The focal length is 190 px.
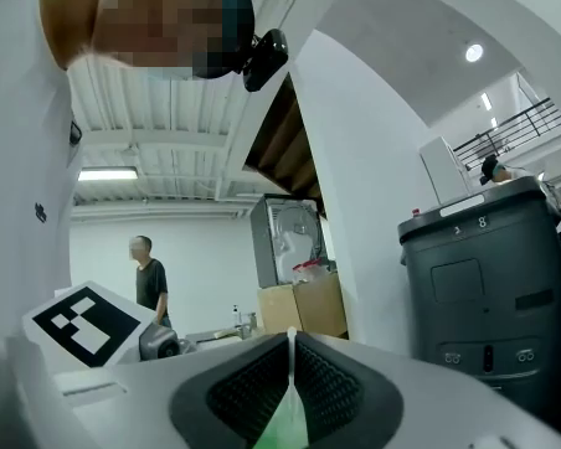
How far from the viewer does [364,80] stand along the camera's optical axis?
158.5cm

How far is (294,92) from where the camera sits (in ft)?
4.859

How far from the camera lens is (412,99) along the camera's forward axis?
341.8cm

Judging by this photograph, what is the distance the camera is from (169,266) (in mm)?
2846

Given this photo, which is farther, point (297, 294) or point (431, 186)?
point (431, 186)

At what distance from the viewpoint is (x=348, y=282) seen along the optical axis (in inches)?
27.72

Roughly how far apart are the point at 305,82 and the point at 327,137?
0.477m

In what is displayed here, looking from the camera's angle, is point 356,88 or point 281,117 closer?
point 356,88

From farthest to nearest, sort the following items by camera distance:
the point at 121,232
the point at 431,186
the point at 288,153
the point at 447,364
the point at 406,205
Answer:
1. the point at 121,232
2. the point at 288,153
3. the point at 431,186
4. the point at 406,205
5. the point at 447,364

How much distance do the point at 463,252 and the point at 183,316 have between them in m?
3.356

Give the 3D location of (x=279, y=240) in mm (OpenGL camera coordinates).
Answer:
(-6, -131, -1584)

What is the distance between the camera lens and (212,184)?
2873mm

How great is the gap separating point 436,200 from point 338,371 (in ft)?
6.045

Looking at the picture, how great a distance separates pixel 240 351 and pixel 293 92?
6.129 feet

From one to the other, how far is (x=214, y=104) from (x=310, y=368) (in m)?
2.087

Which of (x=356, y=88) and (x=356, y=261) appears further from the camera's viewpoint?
(x=356, y=88)

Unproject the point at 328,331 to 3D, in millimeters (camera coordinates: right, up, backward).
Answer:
(190, -435, -671)

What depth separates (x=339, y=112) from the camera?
3.462ft

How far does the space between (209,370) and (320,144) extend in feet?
3.175

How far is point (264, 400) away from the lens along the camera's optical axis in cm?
7.1

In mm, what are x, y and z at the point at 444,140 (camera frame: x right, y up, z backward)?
(1463, 805, -1287)

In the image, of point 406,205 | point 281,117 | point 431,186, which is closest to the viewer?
point 406,205

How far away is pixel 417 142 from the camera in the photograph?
159.6cm
